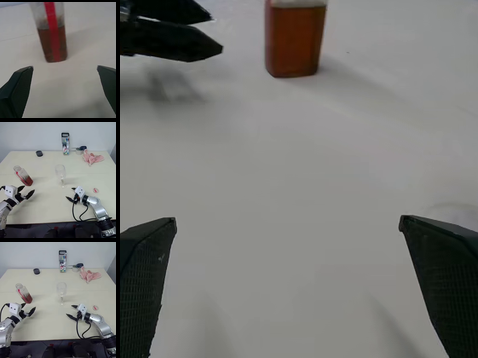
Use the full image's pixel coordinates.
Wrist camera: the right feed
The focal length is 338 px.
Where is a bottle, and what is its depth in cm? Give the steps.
Location: (295, 34)
Edge pixels: (265, 35), (323, 35)
Apparent span = 323 - 265 = 58 px
Real span ~ 6.2 cm
Distance = focal length * real span / apparent span = 338 * 6.2 / 58 = 36.1 cm
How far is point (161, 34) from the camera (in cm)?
27.9
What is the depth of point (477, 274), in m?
0.068
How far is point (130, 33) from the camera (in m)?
0.274
